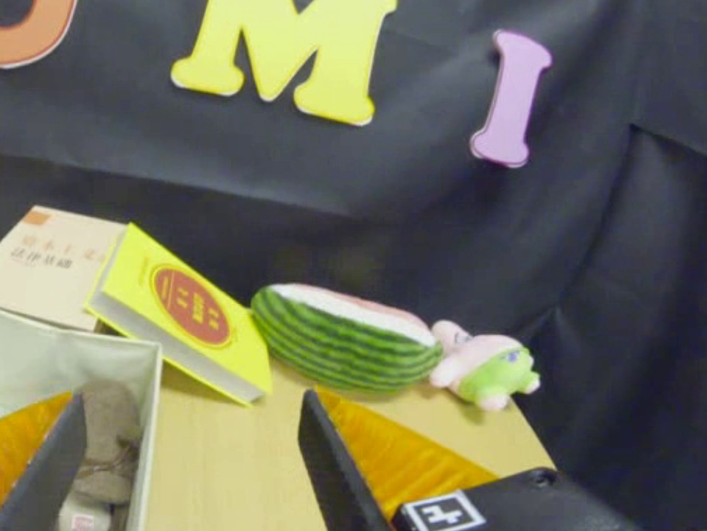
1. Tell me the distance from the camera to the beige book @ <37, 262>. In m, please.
roughly 0.469 metres
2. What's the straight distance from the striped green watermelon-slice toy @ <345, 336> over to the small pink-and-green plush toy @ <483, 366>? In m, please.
roughly 0.275 metres
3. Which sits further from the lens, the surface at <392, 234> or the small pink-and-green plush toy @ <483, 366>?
the surface at <392, 234>
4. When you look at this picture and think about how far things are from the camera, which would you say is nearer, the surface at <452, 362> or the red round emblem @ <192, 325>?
the red round emblem @ <192, 325>
